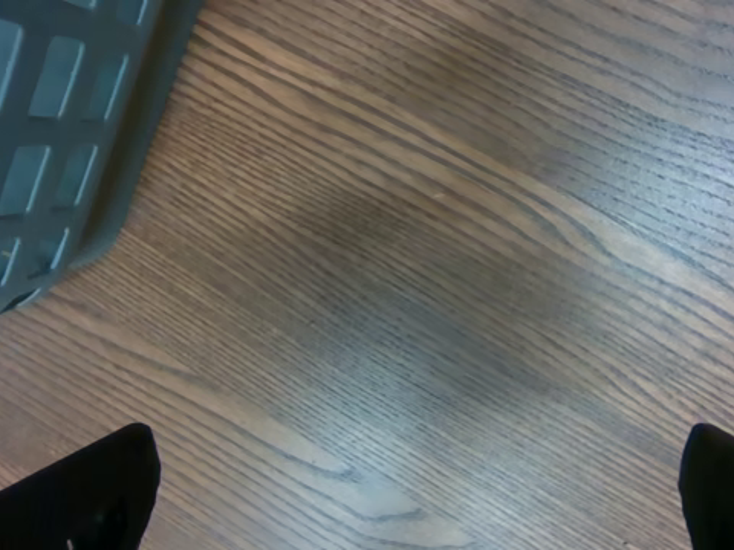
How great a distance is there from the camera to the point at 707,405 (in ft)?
0.64

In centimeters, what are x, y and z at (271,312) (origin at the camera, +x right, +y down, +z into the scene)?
(-4.6, 1.8, 24.6)

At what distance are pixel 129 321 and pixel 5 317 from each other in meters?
0.08

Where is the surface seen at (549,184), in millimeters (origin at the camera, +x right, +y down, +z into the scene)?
(75, -37, 198)

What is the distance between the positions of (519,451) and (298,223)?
14.6 centimetres

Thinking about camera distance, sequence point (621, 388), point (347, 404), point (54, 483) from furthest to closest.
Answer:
point (347, 404)
point (621, 388)
point (54, 483)

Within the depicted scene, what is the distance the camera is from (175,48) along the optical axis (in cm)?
22.7

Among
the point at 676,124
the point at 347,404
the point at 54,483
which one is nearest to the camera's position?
the point at 54,483

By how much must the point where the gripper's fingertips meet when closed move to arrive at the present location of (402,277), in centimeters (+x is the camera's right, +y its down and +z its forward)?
(0.9, -3.3, 12.8)

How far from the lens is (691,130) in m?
0.18

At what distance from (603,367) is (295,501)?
0.555 ft

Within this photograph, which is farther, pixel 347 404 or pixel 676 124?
pixel 347 404

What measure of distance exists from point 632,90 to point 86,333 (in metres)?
0.29

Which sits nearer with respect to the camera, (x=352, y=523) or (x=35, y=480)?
(x=35, y=480)

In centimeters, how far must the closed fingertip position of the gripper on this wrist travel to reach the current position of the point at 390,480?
16.3

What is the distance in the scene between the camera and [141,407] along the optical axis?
0.921 feet

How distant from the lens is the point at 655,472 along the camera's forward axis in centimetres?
20.5

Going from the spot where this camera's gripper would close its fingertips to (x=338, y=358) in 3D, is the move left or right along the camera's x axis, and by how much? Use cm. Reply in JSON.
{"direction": "left", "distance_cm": 2.1}

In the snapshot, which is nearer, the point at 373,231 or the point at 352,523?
the point at 373,231

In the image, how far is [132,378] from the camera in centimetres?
27.9

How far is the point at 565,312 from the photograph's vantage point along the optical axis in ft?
0.67

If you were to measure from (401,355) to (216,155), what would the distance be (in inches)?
5.03

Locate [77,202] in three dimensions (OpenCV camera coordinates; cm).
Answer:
(-11.7, -2.9, 21.2)

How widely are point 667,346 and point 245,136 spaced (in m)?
0.21

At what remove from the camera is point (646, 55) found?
179 mm

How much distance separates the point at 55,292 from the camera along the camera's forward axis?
0.28 m

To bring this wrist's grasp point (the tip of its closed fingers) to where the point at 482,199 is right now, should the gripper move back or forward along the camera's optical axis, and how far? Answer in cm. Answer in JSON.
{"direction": "forward", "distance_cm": 11.2}
